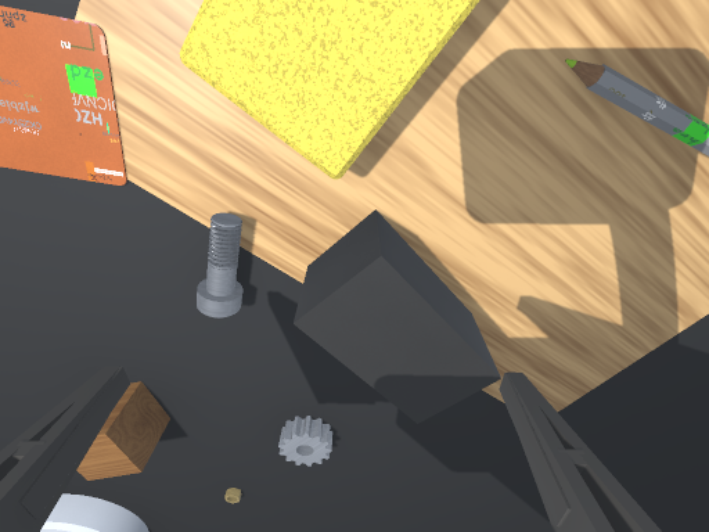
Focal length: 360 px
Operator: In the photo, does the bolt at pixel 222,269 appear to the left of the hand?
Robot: yep
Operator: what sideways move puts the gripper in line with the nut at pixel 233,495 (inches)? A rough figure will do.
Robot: left by 3in
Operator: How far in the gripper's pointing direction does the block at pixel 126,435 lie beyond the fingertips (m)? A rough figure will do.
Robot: 0.04m
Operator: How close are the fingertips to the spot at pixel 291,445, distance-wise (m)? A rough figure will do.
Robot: 0.13m
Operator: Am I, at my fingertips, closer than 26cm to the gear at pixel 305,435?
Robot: yep
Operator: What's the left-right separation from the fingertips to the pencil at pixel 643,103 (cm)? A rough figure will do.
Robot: right by 11cm
